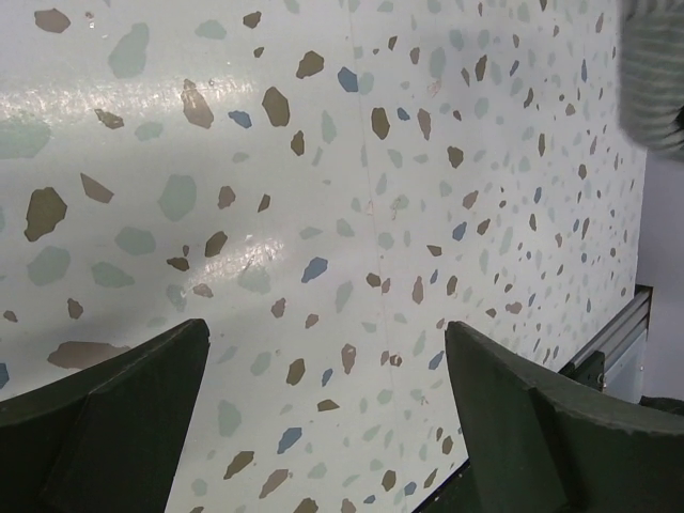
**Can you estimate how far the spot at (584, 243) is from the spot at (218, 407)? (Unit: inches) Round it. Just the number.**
17

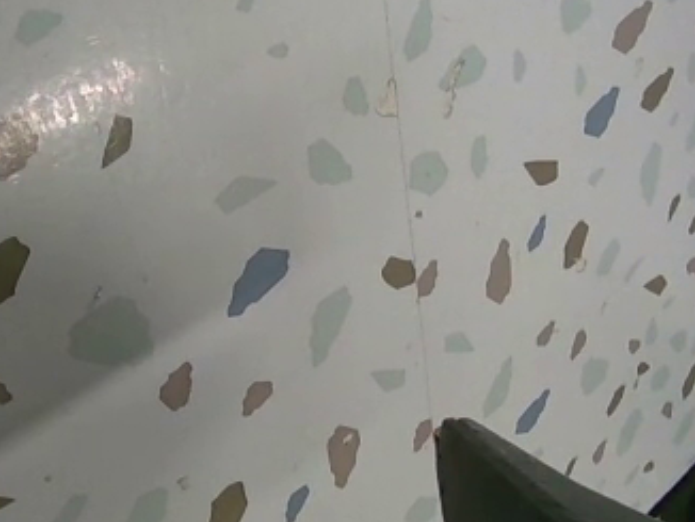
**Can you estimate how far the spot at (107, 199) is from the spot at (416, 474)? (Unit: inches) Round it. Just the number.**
6

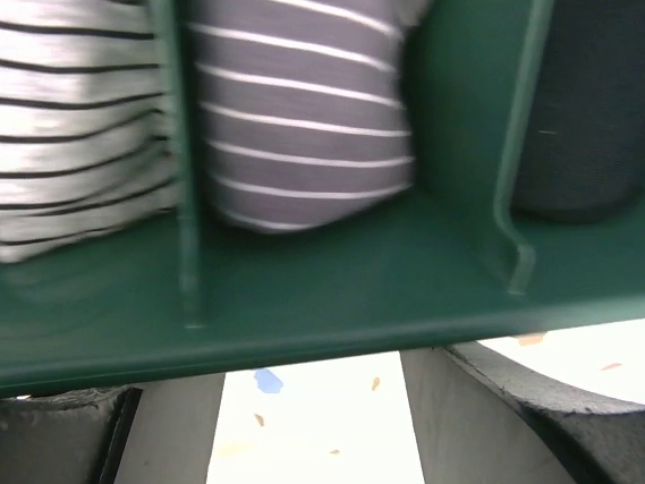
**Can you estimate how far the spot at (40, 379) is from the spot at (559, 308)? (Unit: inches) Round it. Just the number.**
3

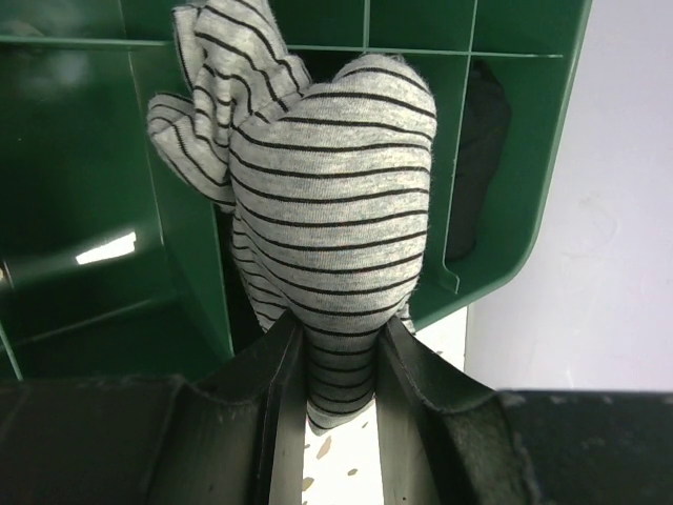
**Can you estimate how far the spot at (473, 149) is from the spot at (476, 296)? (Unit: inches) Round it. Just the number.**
3

